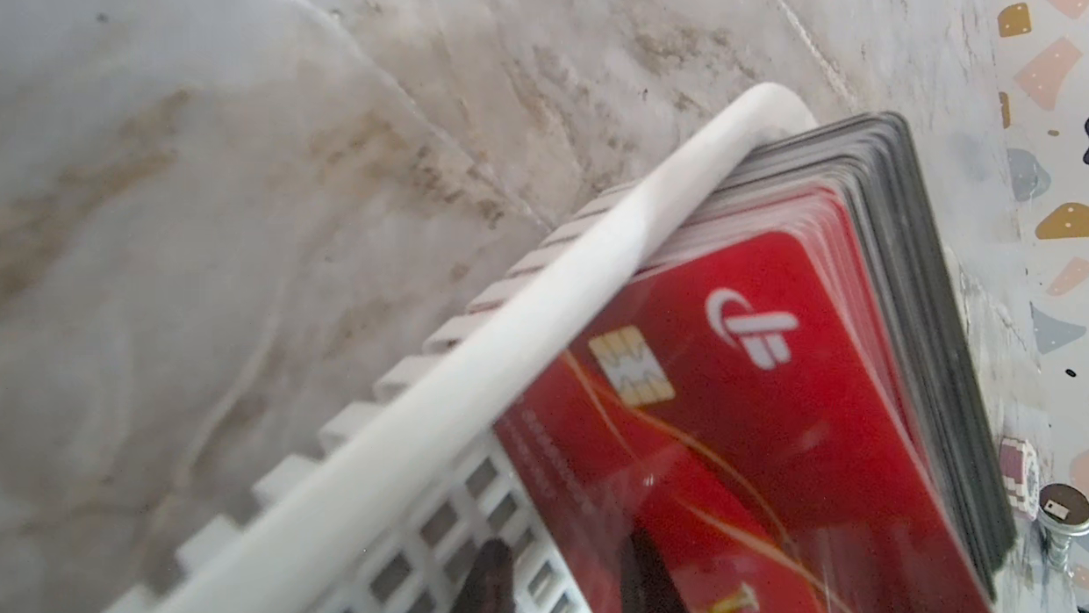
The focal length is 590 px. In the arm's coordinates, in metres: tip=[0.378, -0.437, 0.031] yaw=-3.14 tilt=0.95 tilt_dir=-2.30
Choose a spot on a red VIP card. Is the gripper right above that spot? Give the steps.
Red VIP card: at (739, 398)
Where the gripper would land: (527, 553)
Error right in the image: about -0.002 m
Error up in the image: about 0.027 m
Image right, in the arm's axes = (cos(yaw), sin(yaw)) = (cos(-3.14), sin(-3.14)) = (-1.000, -0.002)
Image up, in the arm's axes = (-sin(yaw), cos(yaw)) = (0.002, -1.000)
Move = error right * image right + error up * image up = -0.002 * (-1.000, -0.002) + 0.027 * (0.002, -1.000) = (0.002, -0.027) m
Goal = tip + move = (0.378, -0.437) + (0.002, -0.027) = (0.380, -0.464) m
Distance to move = sqrt(0.002^2 + (-0.027)^2) = 0.027 m
Lined up (within 0.02 m)? 0.027 >= 0.02, so no
